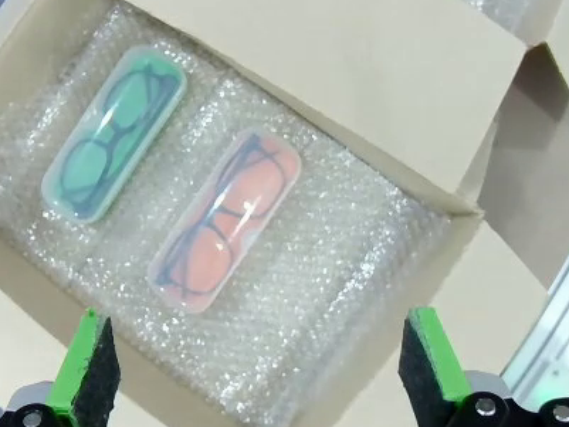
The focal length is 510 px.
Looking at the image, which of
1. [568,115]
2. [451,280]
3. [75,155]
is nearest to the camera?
[451,280]

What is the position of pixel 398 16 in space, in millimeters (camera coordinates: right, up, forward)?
(83, 139, 344)

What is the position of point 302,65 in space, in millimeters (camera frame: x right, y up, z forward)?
(14, 101, 343)

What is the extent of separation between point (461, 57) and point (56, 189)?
1.133ft

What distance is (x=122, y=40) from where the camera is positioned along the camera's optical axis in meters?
0.441

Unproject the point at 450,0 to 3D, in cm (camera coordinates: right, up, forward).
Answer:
(12.4, 15.3, 34.3)

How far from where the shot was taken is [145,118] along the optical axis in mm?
406

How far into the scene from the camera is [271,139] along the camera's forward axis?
42.9cm

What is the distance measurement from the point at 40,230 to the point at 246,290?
19.7cm

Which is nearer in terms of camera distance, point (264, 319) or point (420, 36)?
point (420, 36)

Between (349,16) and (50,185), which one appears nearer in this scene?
(349,16)

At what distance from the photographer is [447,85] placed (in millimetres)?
342

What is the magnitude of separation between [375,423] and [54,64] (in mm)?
402

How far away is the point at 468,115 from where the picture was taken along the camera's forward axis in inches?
13.43

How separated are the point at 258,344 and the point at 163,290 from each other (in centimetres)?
9.3

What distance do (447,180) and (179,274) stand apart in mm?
230

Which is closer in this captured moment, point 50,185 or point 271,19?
point 271,19

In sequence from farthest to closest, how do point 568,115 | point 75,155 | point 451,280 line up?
point 568,115 > point 75,155 > point 451,280

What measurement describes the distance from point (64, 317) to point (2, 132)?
7.12 inches

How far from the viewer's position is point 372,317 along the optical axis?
419 mm

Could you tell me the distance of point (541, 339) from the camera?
584 mm

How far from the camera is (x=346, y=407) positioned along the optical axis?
1.091ft

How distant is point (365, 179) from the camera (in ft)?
1.420
